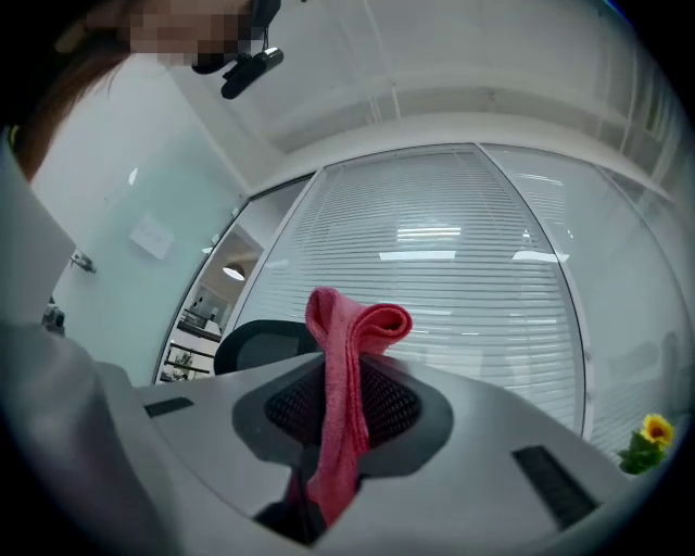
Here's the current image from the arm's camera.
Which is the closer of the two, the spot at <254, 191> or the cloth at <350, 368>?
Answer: the cloth at <350, 368>
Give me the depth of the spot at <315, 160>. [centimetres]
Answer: roughly 126.5 cm
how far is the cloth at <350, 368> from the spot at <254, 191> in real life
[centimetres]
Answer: roughly 188.0 cm
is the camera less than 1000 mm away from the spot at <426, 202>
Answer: yep
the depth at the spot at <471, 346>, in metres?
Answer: roughly 0.298 m
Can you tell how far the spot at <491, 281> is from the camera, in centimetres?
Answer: roughly 35.2 cm
